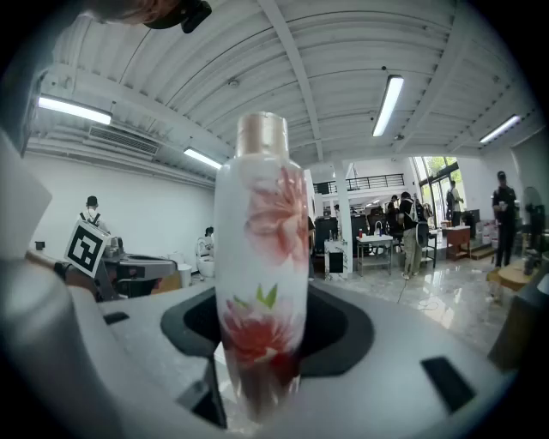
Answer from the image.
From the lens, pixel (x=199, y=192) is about 3.411m away.
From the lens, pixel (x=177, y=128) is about 1.532m away.
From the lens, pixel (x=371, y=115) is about 1.492m away.
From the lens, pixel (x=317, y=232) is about 3.139m away.
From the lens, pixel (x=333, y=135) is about 2.150m away.
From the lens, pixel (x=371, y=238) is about 2.381m away.
